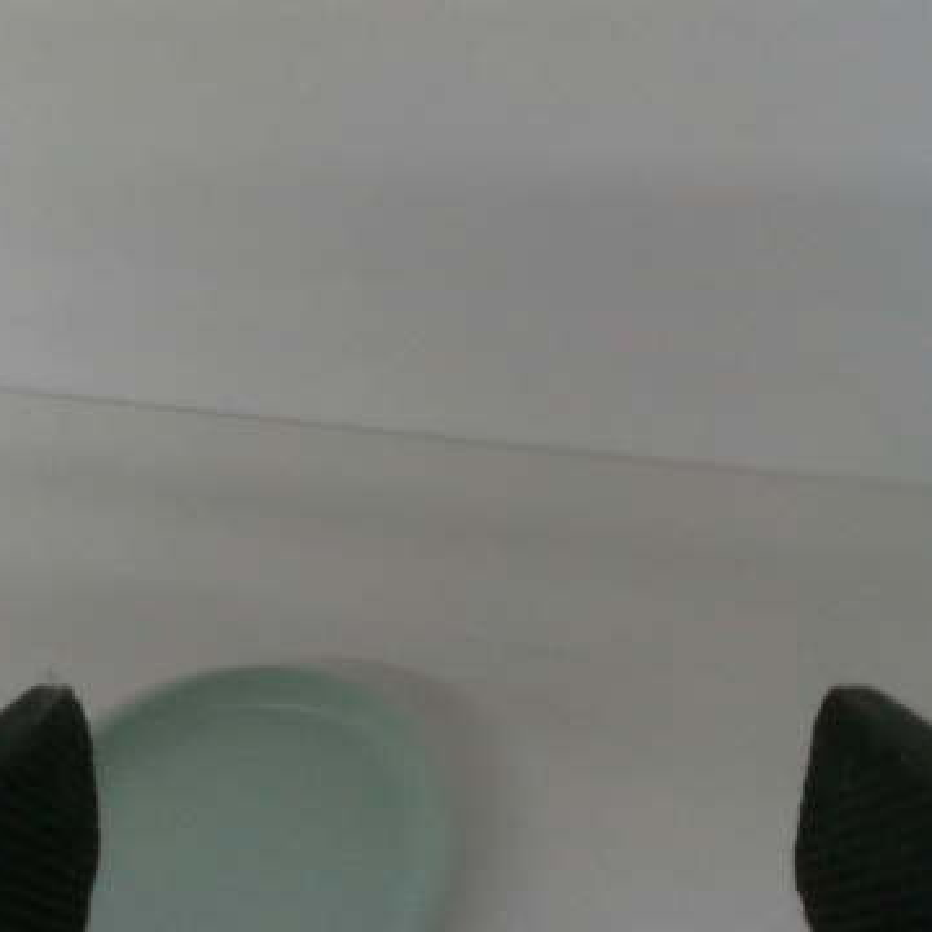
Along the gripper's pointing direction, how far is the fingertip plane from the mint green bowl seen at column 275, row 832? Roughly is fine. Use a full sentence.
The fingertips would draw even with the mint green bowl after a forward move of 319 millimeters.
Give the horizontal offset in the image from the fingertips to the mint green bowl. Roughly is fine. Use a full sentence.
In the left-right direction, the mint green bowl is displaced from the claw by 55 millimeters to the left.
In the wrist cam, what up/down offset separates the end effector's pointing axis from the mint green bowl? Roughly is fine. Use a full sentence.
In the wrist view, the vertical jog that puts the tool tip in line with the mint green bowl is 253 millimeters down.
